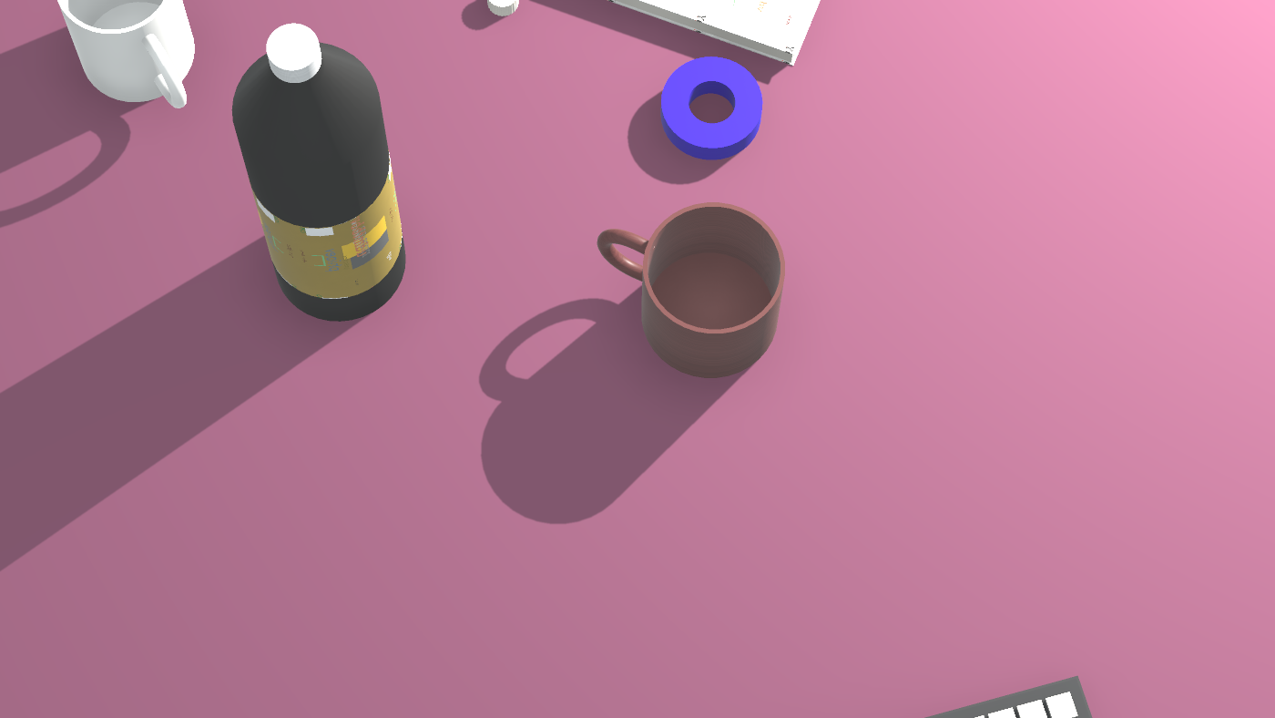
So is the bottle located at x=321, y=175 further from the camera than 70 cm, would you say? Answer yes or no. Yes
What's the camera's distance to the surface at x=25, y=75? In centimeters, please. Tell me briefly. Close to 194 cm.
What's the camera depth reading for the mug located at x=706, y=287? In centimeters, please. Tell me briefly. Roughly 189 cm from the viewpoint.
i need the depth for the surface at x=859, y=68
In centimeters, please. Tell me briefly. About 195 cm from the camera.
